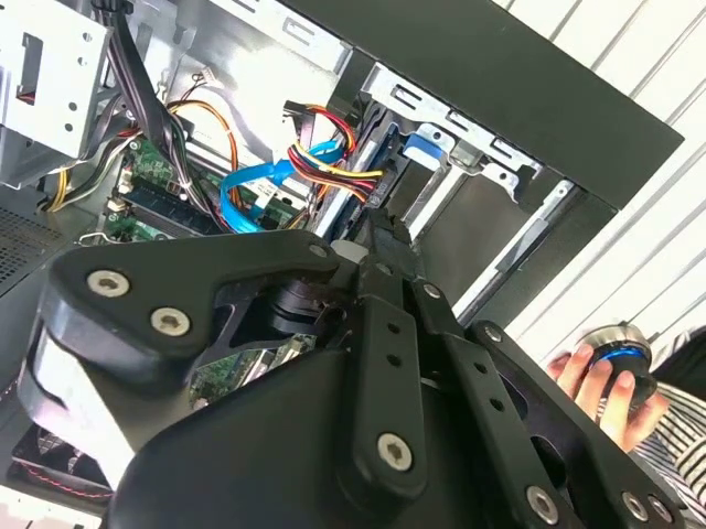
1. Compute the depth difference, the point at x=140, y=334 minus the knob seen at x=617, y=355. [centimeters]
-35.2 centimetres.
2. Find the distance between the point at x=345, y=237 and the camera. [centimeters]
22.0 centimetres.
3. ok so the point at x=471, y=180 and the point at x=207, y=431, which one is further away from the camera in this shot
The point at x=471, y=180.
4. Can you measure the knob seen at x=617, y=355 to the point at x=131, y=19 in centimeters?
48.0 centimetres.
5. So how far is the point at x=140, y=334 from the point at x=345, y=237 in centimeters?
15.9 centimetres.
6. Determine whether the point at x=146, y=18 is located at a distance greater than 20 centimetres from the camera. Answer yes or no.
Yes.
